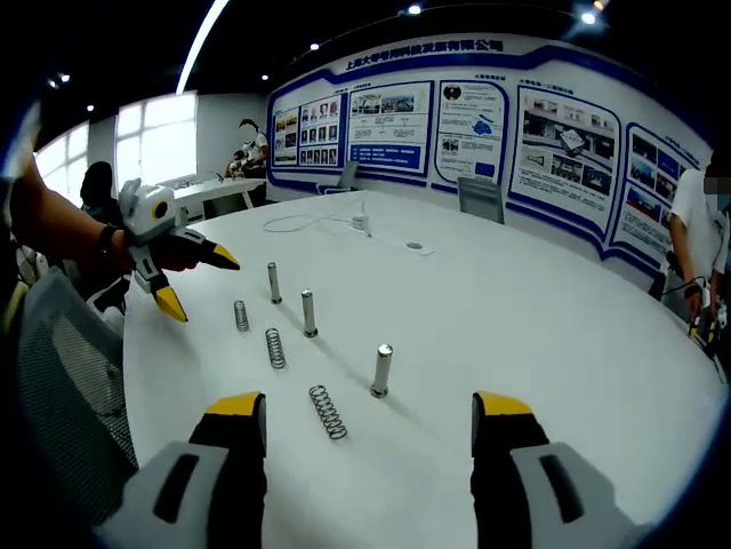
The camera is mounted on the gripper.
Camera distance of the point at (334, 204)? 0.918 metres
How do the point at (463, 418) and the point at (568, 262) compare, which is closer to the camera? The point at (463, 418)
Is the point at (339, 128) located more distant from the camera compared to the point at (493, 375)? Yep
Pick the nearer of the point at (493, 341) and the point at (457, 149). The point at (493, 341)
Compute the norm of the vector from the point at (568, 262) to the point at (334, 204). 0.889 metres
